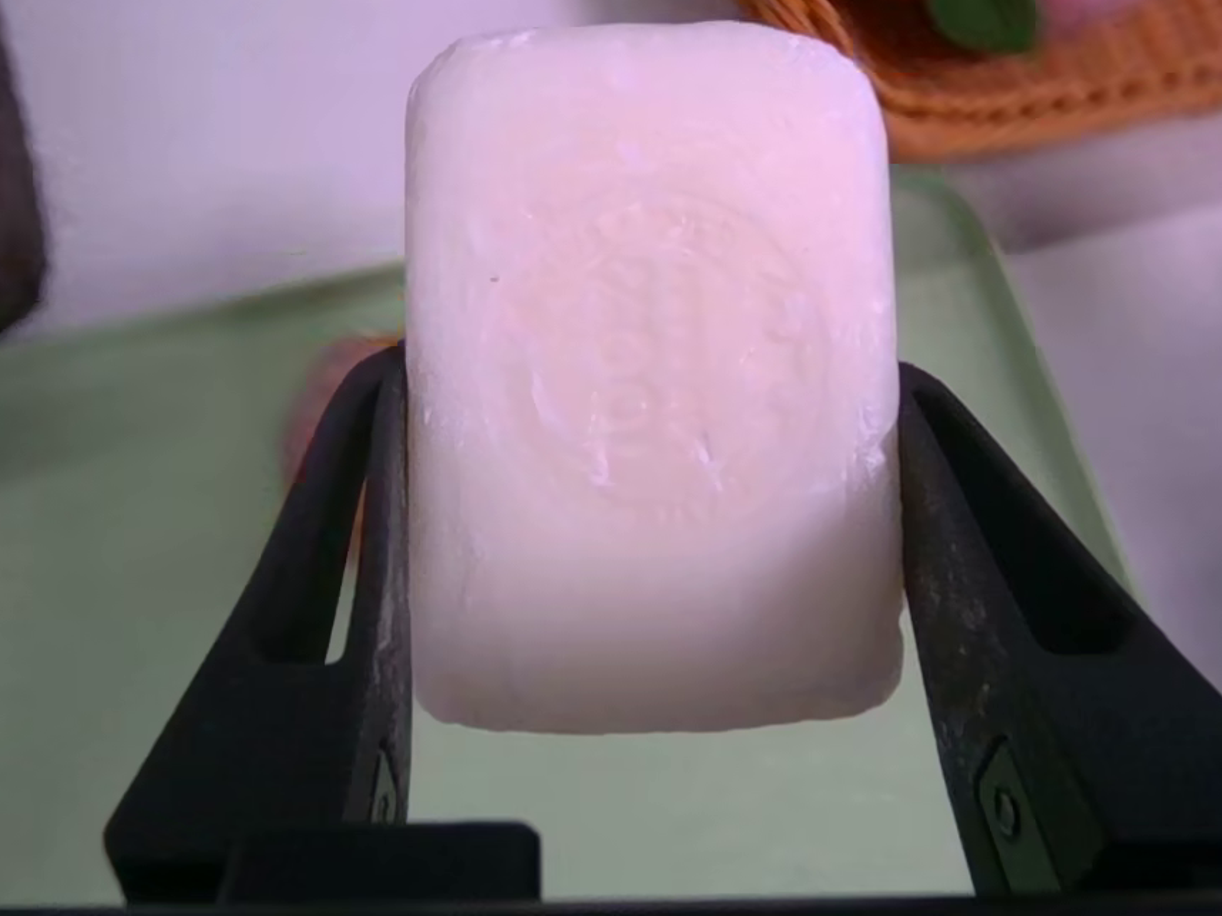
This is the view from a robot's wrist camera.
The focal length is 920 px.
Operator: Does the white soap bar stretch wider than 9 cm? Write 1 for yes and 0 for no.
Robot: 0
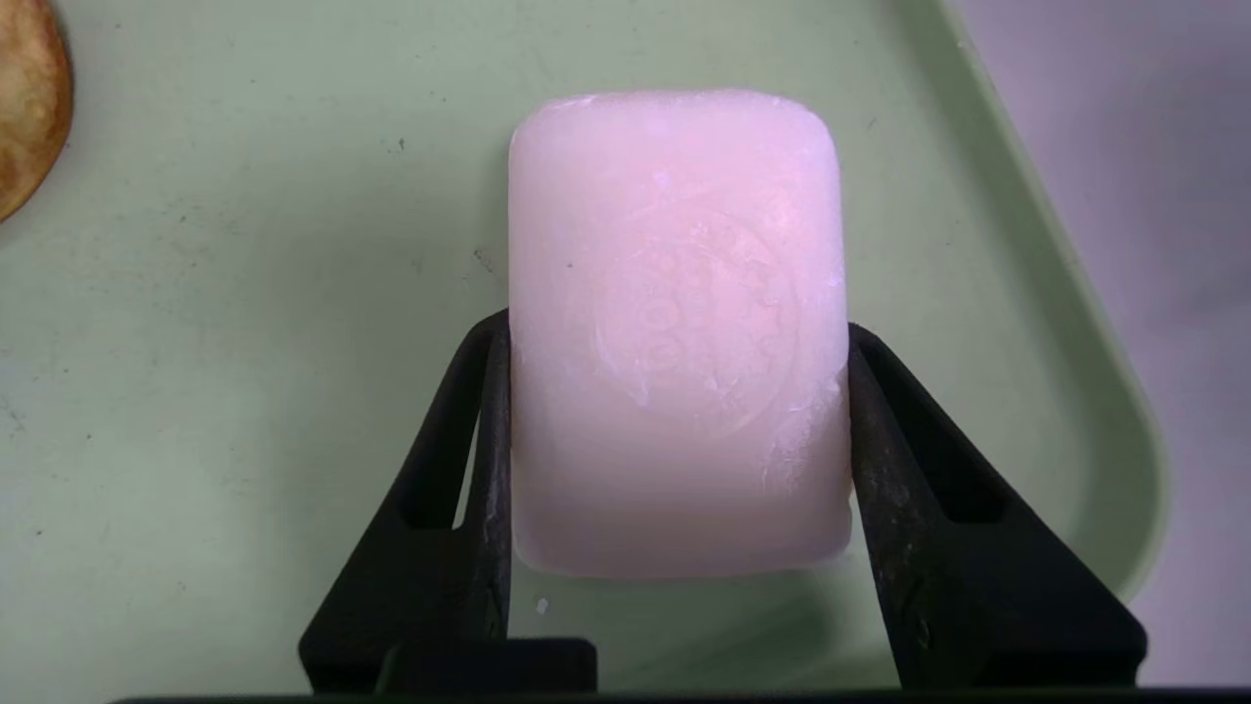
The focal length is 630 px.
Operator: Does the pale pink soap bar stretch wider than 4 cm? Write 1 for yes and 0 for no.
Robot: 1
